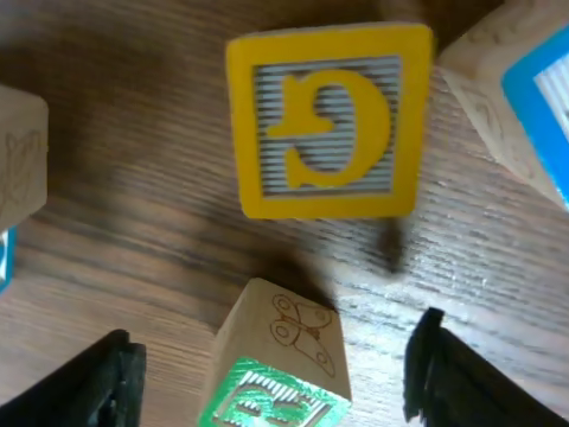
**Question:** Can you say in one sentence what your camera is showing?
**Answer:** Several wooden toy blocks with coloured faces sit on a brown wood-grain surface, with two dark gripper fingers at the bottom edge.

**Question:** camera to the surface at (449, 220) distance pls
(in centimeters)
**Answer:** About 10.3cm.

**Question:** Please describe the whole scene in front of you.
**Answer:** Wooden toy blocks are spread over a brown wood-grain surface, including one with a yellow frame and letter near the top and one with a green face and a butterfly design near the bottom. Parts of other blocks with blue trim show at the left and right edges. The dark tips of my gripper are blurry in the lower corners.

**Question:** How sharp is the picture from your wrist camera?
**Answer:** Somewhat soft and blurry

**Question:** What depth would a depth sensor at the camera report for the surface at (509, 355) in centimeters?
**Answer:** About 12.3cm.

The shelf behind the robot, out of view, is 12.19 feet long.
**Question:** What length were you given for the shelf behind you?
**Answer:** 12.19 feet

